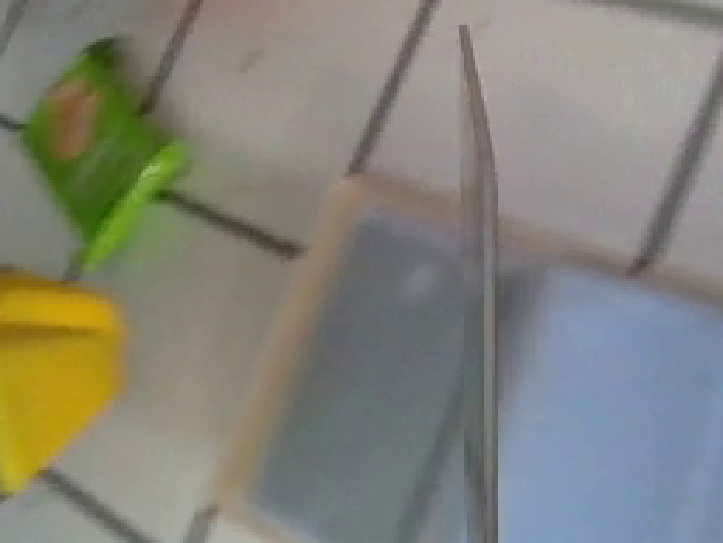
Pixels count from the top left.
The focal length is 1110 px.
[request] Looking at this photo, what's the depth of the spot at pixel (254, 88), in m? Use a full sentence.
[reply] The spot at pixel (254, 88) lies at roughly 0.369 metres from the camera.
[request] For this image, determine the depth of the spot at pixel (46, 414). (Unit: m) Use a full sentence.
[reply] From where the picture was taken, the spot at pixel (46, 414) is about 0.252 metres away.
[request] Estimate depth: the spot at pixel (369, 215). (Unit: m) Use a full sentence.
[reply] The distance between the lens and the spot at pixel (369, 215) is 0.324 metres.
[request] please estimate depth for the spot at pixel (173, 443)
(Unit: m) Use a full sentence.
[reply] The camera depth at the spot at pixel (173, 443) is 0.352 metres.
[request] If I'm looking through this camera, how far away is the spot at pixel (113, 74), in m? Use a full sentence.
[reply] From the viewpoint of this photo, the spot at pixel (113, 74) is 0.399 metres away.
